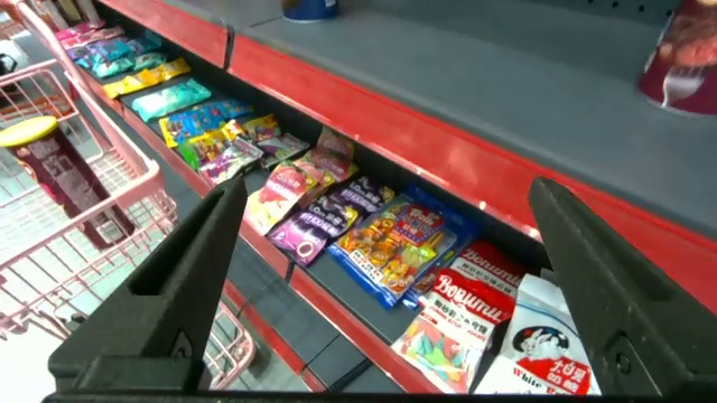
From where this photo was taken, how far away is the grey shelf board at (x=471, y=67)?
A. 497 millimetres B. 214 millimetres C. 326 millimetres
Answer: C
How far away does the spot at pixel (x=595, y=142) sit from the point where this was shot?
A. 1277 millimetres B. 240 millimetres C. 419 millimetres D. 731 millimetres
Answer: B
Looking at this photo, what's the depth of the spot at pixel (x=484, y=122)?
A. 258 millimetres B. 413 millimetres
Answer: A
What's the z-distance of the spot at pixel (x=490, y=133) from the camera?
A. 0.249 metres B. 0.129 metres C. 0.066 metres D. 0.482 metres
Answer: A
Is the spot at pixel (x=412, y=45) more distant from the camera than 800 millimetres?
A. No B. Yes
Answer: A
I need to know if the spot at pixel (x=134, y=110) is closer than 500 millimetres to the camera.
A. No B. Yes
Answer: A
